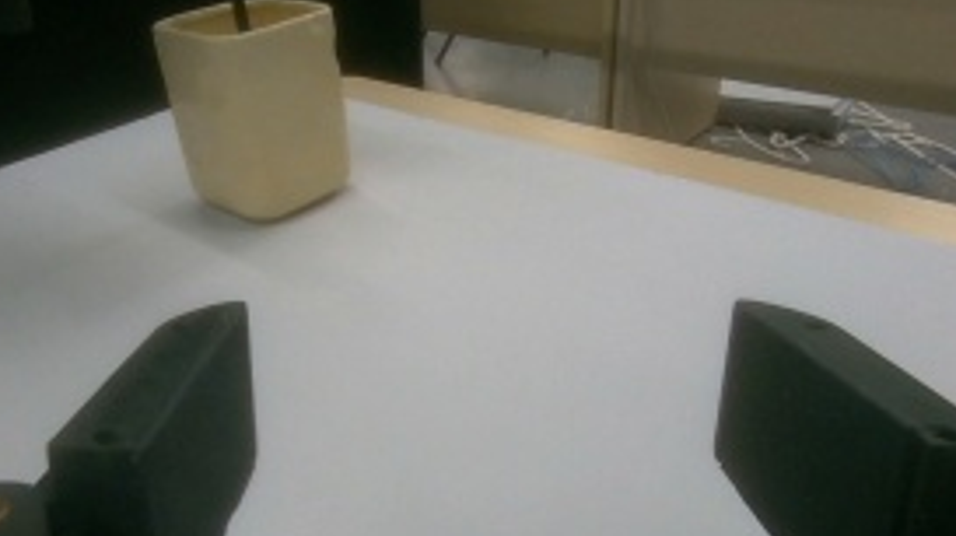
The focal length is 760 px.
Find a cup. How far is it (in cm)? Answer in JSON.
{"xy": [253, 82], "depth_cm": 39.5}
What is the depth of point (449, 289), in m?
0.368
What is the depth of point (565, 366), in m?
0.313
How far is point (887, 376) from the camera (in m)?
0.079
